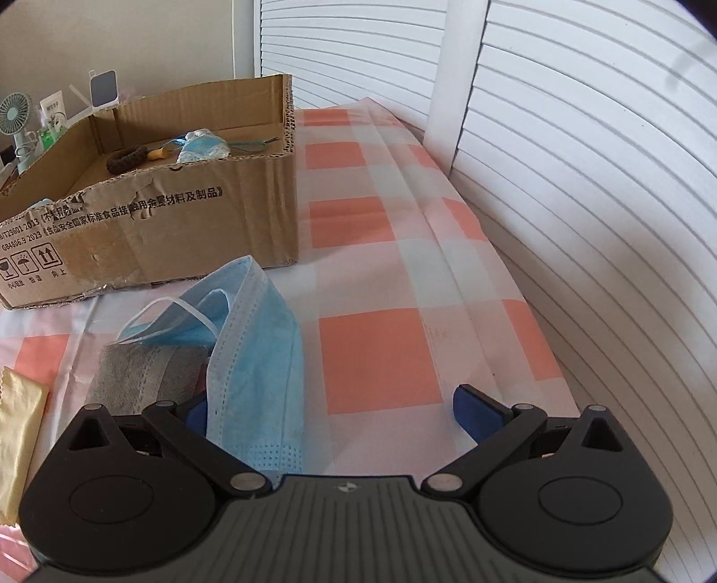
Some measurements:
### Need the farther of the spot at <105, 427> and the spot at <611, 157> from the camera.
The spot at <611, 157>

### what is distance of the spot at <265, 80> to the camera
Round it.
30 centimetres

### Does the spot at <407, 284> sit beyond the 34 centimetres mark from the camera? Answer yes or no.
No

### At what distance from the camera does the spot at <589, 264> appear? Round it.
24 centimetres

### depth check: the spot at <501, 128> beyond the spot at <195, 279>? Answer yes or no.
Yes

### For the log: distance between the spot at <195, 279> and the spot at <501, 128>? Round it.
30 centimetres

